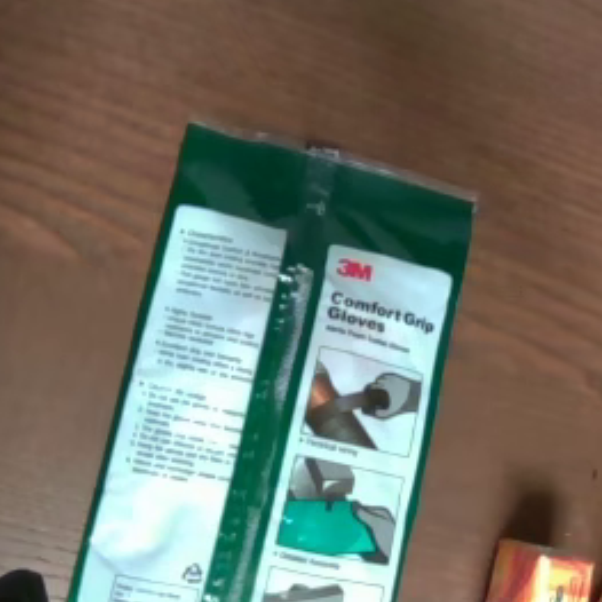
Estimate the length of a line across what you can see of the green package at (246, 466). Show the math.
True size ≈ 13.4 cm
Edge pixels: (111, 439), (416, 500)
Size in the image = √((416 - 111)² + (500 - 439)²) = 311 px
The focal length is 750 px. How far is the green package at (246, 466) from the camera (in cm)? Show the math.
Distance from the camera = focal length · true size / size in the image = 750 · 13.4 / 311 = 32.3 cm
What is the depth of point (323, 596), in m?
0.32
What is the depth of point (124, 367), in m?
0.32
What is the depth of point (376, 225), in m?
0.34
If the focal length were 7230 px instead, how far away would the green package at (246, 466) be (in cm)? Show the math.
Distance from the camera = focal length · true size / size in the image = 7230 · 13.4 / 311 = 311.5 cm
